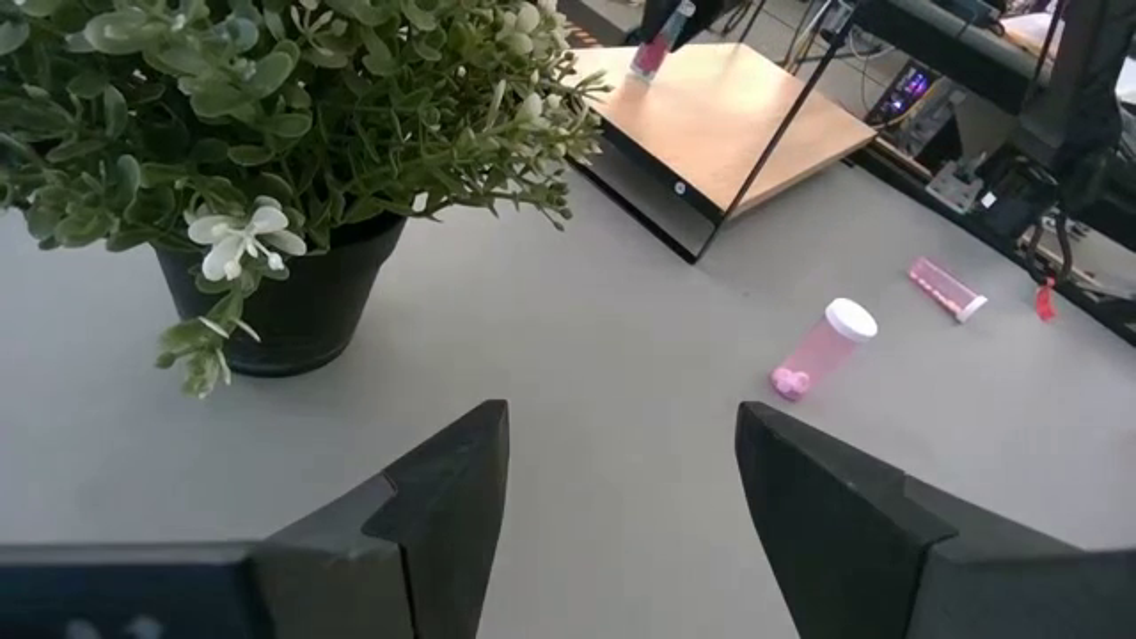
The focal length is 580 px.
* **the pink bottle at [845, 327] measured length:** 2.6 inches
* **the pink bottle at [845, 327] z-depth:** 11.6 inches
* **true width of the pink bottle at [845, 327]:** 0.9 inches
